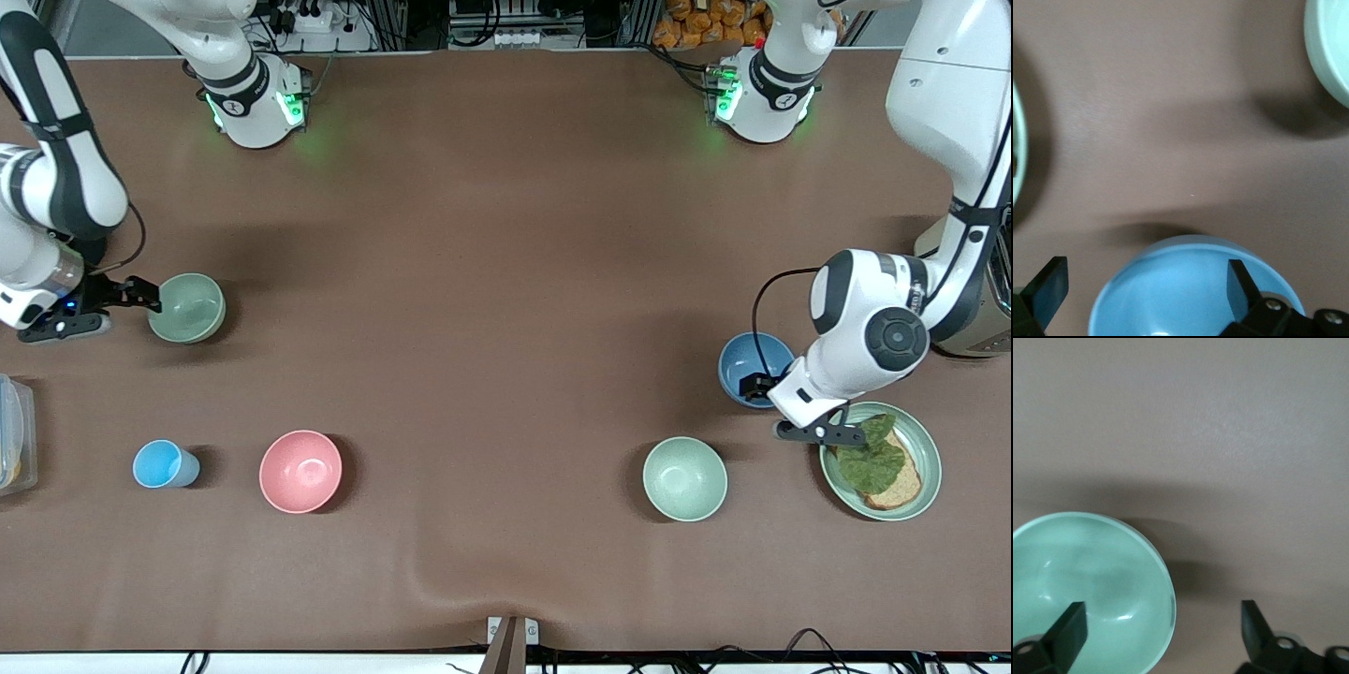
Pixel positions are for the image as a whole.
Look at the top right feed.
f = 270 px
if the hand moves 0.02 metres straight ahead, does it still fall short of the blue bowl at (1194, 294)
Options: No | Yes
Yes
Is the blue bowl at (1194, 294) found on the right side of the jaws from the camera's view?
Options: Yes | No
Yes
